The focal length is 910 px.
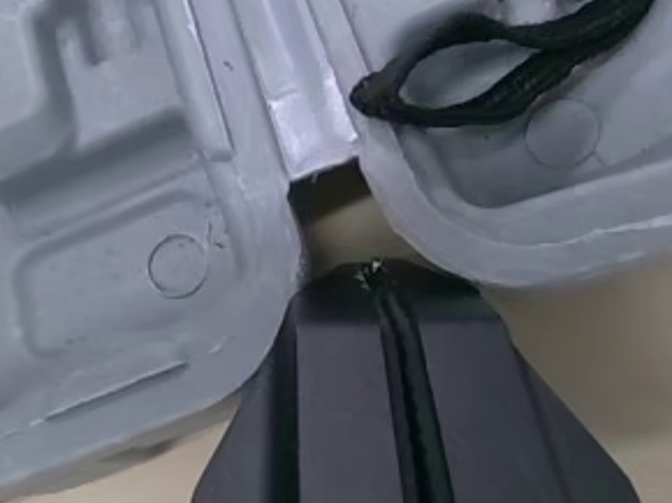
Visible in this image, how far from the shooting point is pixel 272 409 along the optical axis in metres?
0.075

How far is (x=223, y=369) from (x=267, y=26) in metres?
0.038

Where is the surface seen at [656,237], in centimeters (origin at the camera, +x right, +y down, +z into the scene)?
(2.8, -0.1, 8.0)

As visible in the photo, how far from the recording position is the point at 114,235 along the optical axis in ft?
0.366

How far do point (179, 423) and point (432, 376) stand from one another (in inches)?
1.14

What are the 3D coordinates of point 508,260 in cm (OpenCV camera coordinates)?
(1.5, 0.1, 8.3)

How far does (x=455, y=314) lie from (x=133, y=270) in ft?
0.145

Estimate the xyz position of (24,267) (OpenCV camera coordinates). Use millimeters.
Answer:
(-41, 2, 115)

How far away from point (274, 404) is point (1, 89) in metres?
0.058

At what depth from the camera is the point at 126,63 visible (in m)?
0.111

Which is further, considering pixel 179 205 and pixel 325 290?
pixel 179 205

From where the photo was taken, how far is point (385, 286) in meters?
0.091

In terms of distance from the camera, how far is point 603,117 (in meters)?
0.102

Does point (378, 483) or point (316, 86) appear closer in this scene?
point (378, 483)

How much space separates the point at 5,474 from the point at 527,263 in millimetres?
56

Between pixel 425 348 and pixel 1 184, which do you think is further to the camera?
pixel 1 184

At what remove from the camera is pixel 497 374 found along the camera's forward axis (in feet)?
0.249

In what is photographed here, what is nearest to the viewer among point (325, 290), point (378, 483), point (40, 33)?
point (378, 483)

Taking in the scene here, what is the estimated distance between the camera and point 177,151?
4.45 inches

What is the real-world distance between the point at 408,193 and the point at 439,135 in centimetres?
1.2

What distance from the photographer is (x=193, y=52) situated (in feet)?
0.328

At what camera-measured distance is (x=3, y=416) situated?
93 millimetres

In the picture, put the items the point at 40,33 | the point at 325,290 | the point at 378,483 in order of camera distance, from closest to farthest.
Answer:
the point at 378,483, the point at 325,290, the point at 40,33
